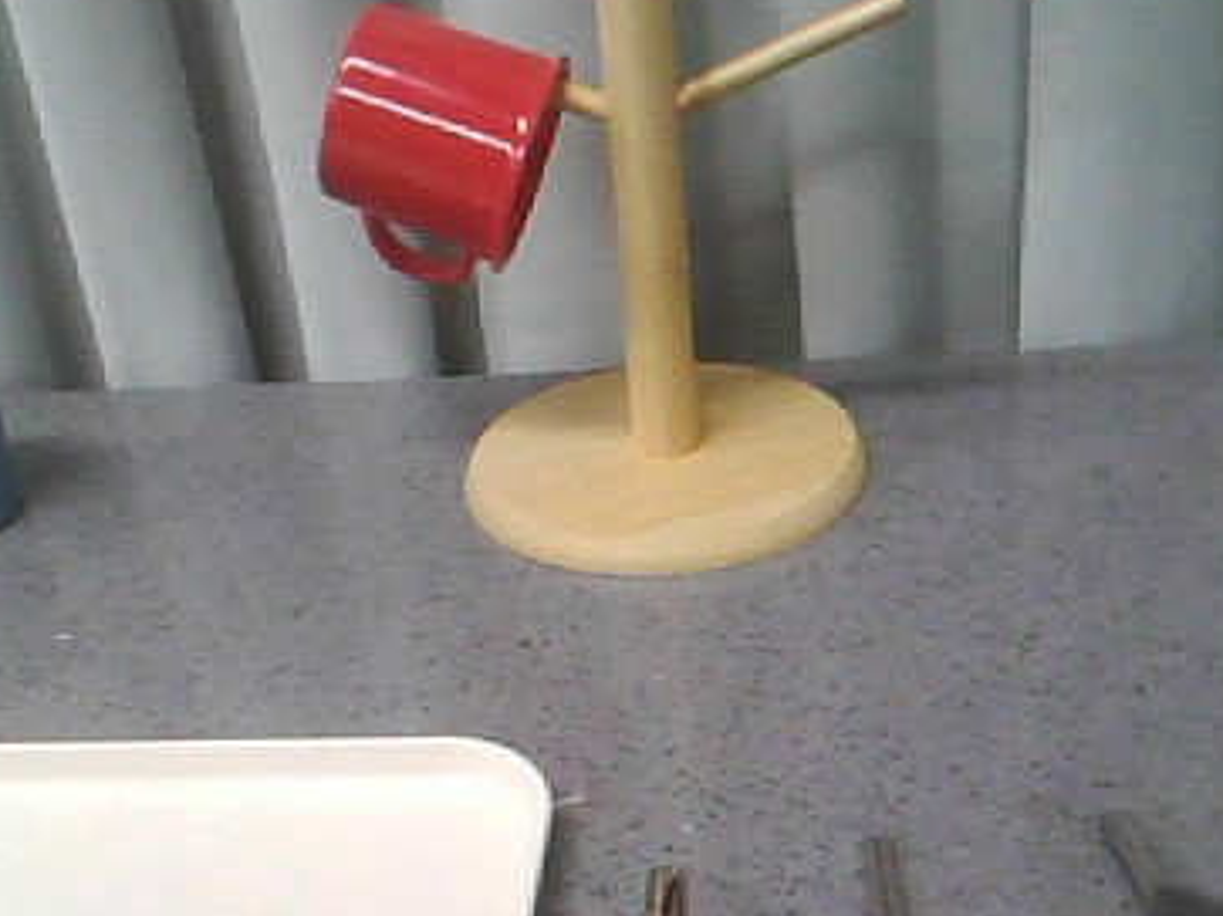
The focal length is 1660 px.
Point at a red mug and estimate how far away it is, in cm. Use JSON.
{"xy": [440, 113], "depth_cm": 52.6}
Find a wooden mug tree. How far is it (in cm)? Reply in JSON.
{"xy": [674, 464], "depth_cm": 60.2}
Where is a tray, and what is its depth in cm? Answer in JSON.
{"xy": [305, 914], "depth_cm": 43.2}
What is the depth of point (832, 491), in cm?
58.3
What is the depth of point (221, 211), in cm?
71.9
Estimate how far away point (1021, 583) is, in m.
0.537
